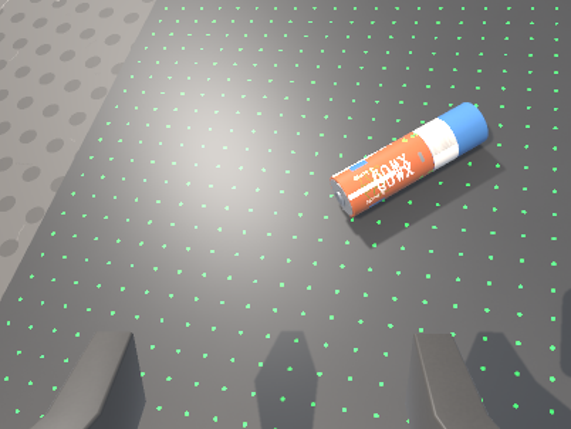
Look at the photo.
Prompt: For my depth test, please say which of the battery at x=409, y=158 and point x=548, y=367 is the farther object.
A. point x=548, y=367
B. the battery at x=409, y=158
Response: B

Prompt: I want the depth gap: how far behind point x=446, y=321 is point x=188, y=14?
A. 9.9 inches
B. 19.0 inches
C. 5.2 inches
Response: C

Prompt: Let me know the depth of point x=567, y=176.
A. 4.6 inches
B. 9.1 inches
Response: B

Prompt: Determine whether point x=358, y=41 is positioned at a distance of less than 4.8 inches from the camera.
A. Yes
B. No
Response: B

Prompt: Please compute the straight-line distance between the battery at x=409, y=158 and point x=358, y=41.
A. 3.7 inches
B. 10.9 inches
C. 5.3 inches
D. 7.6 inches
Response: A

Prompt: Distance of point x=196, y=139 from the lens?
A. 20.3 inches
B. 11.1 inches
Response: B

Prompt: Let me know the depth of point x=519, y=61.
A. 10.7 inches
B. 5.2 inches
C. 3.6 inches
D. 7.5 inches
Response: A

Prompt: Tell me how far it is between point x=196, y=139 and point x=446, y=321.
A. 3.7 inches
B. 2.4 inches
C. 5.7 inches
Response: C

